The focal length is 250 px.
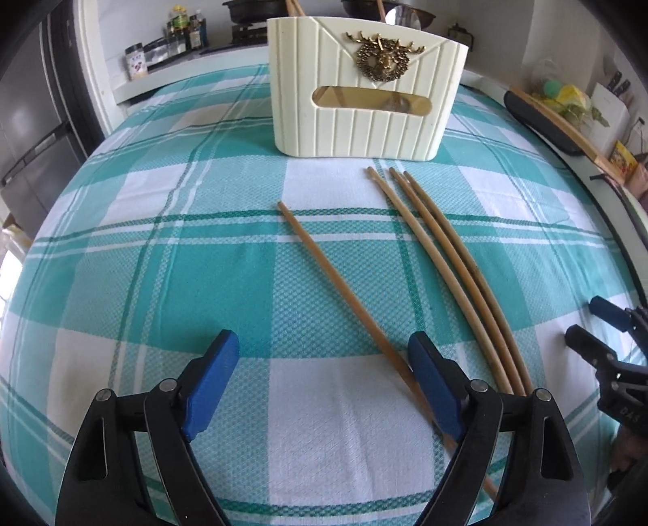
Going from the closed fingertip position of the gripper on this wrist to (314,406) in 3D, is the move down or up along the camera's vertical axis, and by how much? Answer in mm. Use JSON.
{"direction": "down", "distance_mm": 29}

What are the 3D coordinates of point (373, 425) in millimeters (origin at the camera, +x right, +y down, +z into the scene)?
(24, 72, 96)

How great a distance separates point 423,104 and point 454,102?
320 mm

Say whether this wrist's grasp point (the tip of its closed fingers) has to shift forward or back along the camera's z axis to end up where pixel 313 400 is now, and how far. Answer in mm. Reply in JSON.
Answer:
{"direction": "back", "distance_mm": 27}

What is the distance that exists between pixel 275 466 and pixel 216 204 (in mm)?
171

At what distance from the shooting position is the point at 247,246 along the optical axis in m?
0.15

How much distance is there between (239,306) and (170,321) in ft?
0.14

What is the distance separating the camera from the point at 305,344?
11.8 cm

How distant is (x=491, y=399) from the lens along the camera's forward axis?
0.198 feet

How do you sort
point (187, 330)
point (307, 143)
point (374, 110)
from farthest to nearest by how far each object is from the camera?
point (307, 143) → point (374, 110) → point (187, 330)

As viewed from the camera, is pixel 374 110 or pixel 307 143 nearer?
pixel 374 110

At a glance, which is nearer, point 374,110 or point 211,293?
point 211,293

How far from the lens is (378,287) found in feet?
0.45

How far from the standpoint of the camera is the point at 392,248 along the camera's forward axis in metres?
0.15

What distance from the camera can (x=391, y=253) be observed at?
0.15 m

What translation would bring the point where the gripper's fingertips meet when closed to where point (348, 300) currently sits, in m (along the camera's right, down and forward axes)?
(0.014, -0.017, 0.001)

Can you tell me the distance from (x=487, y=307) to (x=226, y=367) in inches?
5.71

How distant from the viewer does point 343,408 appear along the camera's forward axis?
10.1 centimetres

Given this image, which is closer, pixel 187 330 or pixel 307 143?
pixel 187 330

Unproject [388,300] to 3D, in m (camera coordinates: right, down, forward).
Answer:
(0.036, 0.018, 0.132)

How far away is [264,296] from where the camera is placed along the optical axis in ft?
0.43

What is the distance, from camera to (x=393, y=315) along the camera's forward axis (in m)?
0.13

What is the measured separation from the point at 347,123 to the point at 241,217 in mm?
112

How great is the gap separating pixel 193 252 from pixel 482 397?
168 mm

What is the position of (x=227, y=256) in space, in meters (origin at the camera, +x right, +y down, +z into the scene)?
(-0.058, -0.007, 0.146)

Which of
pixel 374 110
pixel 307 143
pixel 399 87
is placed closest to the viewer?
pixel 399 87

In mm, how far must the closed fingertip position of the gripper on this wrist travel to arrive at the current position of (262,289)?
40
